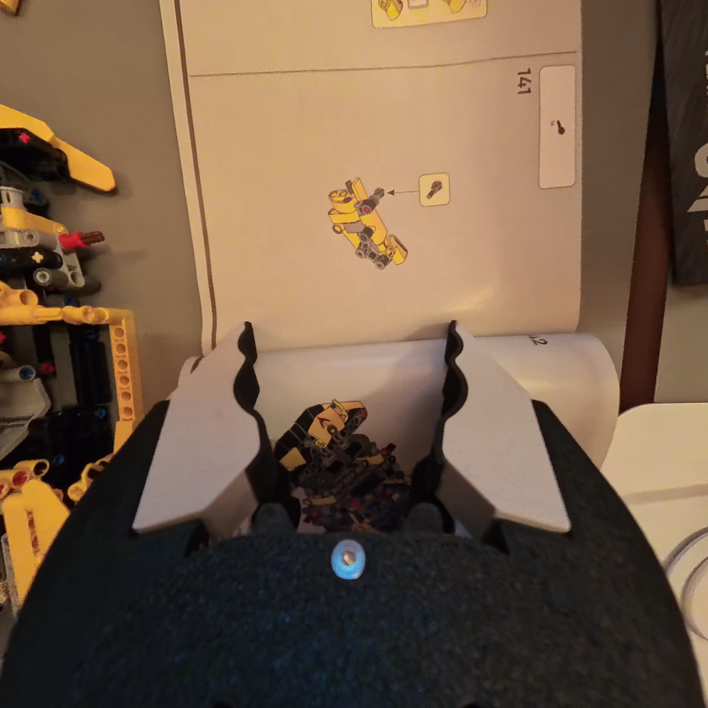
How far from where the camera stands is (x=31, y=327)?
0.140 m

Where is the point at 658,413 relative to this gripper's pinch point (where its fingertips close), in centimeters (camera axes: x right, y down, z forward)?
(17.0, 4.8, 1.2)

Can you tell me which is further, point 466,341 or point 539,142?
point 539,142

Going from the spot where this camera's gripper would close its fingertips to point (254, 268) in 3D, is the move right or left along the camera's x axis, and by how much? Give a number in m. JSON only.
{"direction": "left", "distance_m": 0.049}

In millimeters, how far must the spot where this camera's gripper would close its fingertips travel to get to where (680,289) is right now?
179

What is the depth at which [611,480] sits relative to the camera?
16.8 cm

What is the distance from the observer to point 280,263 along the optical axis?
0.149 m

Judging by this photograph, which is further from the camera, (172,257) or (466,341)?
(172,257)

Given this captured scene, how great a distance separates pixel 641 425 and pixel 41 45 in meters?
0.356

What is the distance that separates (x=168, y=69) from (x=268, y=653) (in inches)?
8.43

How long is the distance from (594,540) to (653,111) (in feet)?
0.698

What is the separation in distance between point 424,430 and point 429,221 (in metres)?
0.102

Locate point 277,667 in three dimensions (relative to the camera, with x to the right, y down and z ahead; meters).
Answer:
(-0.010, 0.041, 0.039)

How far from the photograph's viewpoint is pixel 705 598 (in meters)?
0.169

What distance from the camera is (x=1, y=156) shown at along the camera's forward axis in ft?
0.411

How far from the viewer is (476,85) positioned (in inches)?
5.47

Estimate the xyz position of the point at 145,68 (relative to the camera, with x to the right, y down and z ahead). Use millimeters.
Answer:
(-99, -135, 140)

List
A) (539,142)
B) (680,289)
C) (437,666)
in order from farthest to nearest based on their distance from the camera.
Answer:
1. (680,289)
2. (539,142)
3. (437,666)

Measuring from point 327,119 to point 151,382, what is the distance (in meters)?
0.156

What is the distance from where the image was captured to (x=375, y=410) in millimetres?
130

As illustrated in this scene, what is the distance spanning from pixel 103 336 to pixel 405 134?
0.582 feet

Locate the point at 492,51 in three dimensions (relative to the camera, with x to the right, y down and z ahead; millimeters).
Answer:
(65, -142, 140)

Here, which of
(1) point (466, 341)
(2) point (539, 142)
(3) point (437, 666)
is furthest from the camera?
(2) point (539, 142)

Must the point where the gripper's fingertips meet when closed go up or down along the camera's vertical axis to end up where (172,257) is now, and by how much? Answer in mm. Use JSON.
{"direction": "up", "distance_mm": 33}

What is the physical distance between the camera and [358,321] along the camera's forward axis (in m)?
0.153

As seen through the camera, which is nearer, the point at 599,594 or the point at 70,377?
the point at 599,594

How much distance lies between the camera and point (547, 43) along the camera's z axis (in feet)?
0.461
